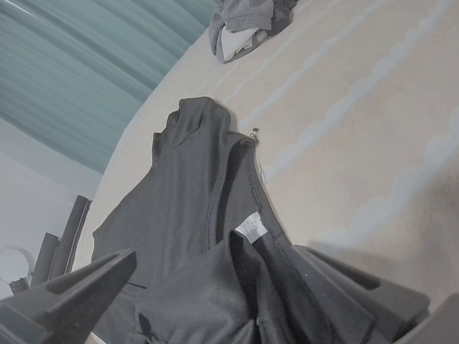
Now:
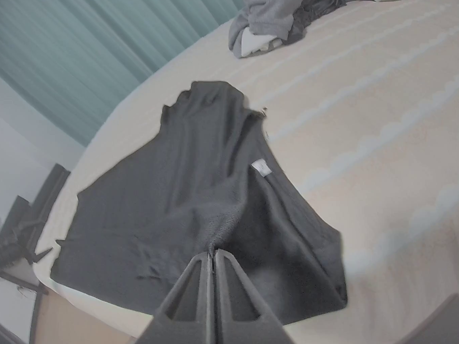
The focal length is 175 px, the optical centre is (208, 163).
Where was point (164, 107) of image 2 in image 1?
[155, 134]
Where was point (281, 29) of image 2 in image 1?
[262, 18]
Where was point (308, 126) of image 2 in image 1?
[315, 153]
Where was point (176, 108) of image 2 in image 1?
[167, 135]
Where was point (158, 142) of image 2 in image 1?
[152, 179]
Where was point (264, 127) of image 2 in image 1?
[257, 157]
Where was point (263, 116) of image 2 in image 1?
[253, 141]
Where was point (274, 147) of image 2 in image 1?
[271, 190]
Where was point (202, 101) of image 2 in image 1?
[188, 125]
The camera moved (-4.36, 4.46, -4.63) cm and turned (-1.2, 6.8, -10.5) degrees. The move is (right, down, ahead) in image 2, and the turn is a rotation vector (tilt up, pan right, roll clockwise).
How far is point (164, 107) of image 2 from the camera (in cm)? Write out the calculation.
Same point in image 1: (155, 134)
Lens distortion: small
Corrected for the turn = (155, 134) rotated by (1.2, -6.8, 10.5) degrees = (138, 117)
Disparity in x = 138 − 164 = -26 px
Pixels from centre = 138 − 208 = -70 px
Depth = (focal length × move right − pixels from centre × move ahead) ÷ disparity = (175 × (-4.36) − (-70) × (-4.63)) ÷ (-26) = (-763 − 324.1) ÷ (-26) = -1087.1 ÷ (-26) = 41.8 cm
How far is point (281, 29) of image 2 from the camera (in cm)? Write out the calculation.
Same point in image 1: (262, 18)
Lens distortion: too large to triangulate
Estimated depth ≈ 27.8 cm
